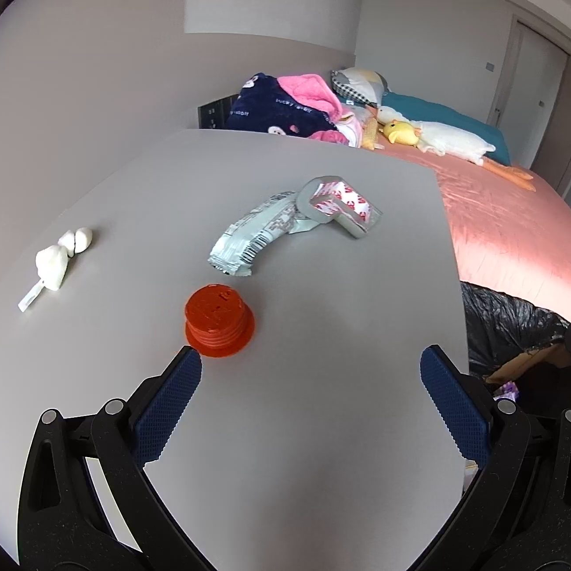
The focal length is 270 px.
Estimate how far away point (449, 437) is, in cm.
13.3
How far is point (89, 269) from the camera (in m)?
0.190
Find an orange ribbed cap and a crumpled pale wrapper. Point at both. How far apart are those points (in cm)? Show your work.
Orange ribbed cap: pixel (218, 321), depth ≈ 14.1 cm
Crumpled pale wrapper: pixel (252, 235), depth ≈ 18.4 cm
Gap in the image plane ≈ 5.4 cm
Depth gap = 18.4 - 14.1 = 4.3 cm
Straight-line distance = √(gap in the image plane² + depth gap²) = √(5.4² + 4.3²) = 6.9 cm
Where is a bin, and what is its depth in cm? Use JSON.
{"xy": [513, 325], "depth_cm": 34.2}
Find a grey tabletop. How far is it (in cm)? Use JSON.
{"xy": [311, 417], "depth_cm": 13.9}
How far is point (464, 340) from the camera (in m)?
0.184
